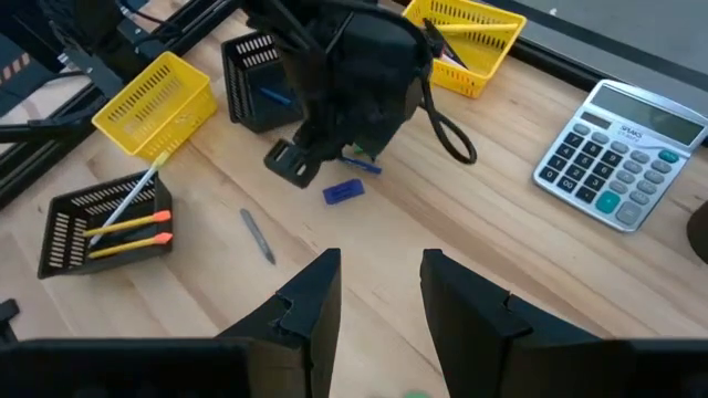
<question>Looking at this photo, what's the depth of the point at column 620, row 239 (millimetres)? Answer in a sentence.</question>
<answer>The distance between the lens and the point at column 620, row 239 is 384 millimetres.</answer>
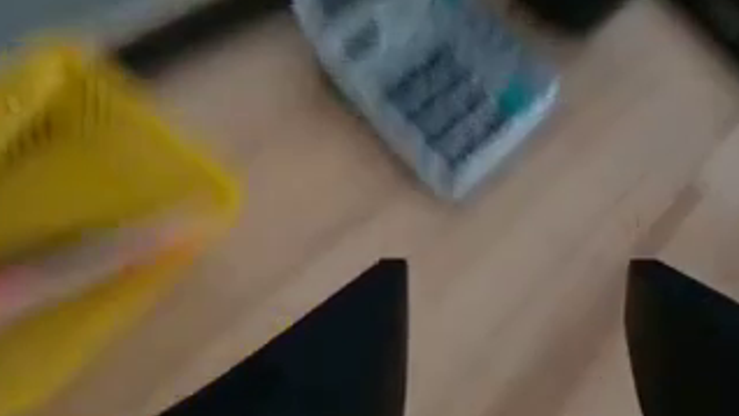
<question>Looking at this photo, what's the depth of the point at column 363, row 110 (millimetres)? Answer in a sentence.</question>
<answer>The distance between the lens and the point at column 363, row 110 is 425 millimetres.</answer>
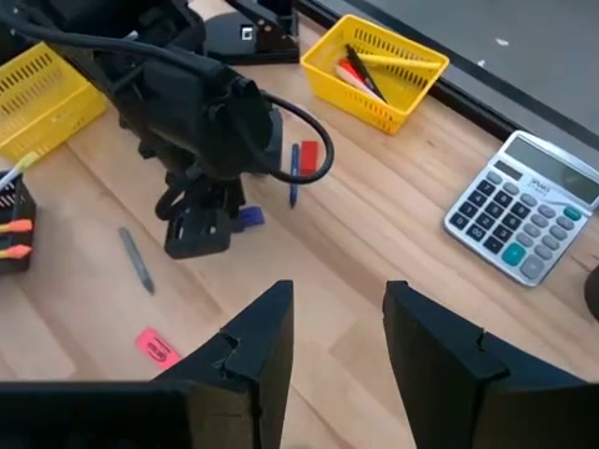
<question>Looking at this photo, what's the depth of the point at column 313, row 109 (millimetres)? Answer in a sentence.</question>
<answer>The distance between the lens and the point at column 313, row 109 is 540 millimetres.</answer>
